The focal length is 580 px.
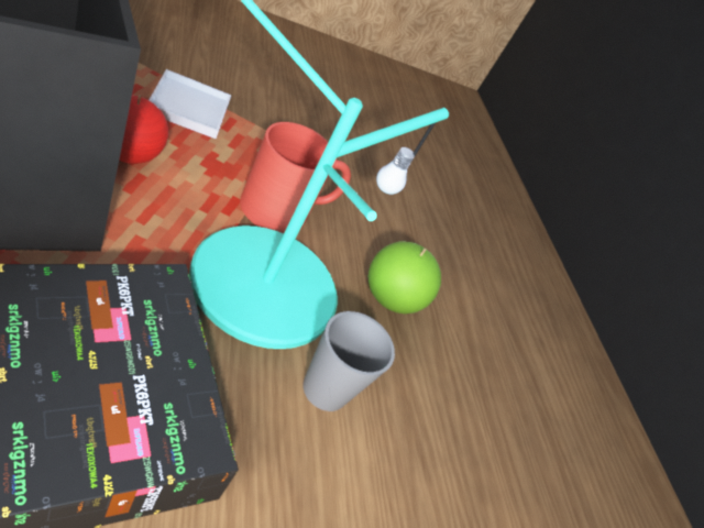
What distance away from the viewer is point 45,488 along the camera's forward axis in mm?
357

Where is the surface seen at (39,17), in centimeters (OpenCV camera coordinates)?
(-35.3, -27.8, 65.6)

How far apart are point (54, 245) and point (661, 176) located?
0.74 meters

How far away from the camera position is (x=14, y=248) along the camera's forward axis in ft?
1.71

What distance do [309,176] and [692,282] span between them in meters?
0.48

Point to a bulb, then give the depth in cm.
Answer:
(395, 172), 59.2 cm

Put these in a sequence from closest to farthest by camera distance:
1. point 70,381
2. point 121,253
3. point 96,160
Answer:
1. point 70,381
2. point 96,160
3. point 121,253

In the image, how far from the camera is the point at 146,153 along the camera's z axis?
633mm

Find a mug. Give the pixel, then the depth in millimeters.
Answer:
(283,178), 629 millimeters

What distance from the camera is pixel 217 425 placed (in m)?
0.43

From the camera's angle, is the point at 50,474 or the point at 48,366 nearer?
the point at 50,474

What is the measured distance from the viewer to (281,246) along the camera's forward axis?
1.876 ft

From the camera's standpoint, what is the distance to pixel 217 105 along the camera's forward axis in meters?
0.80

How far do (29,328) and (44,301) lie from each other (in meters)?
0.03

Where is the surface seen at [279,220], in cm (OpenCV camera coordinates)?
(-8.3, -5.0, 66.9)

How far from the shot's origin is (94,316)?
0.45 metres

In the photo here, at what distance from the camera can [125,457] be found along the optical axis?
389 mm

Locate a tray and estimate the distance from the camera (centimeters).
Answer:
[190,103], 78.0 centimeters

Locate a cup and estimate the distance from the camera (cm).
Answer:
(355, 351), 56.0 cm

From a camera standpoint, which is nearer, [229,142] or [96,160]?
[96,160]

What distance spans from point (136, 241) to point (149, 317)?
0.15m
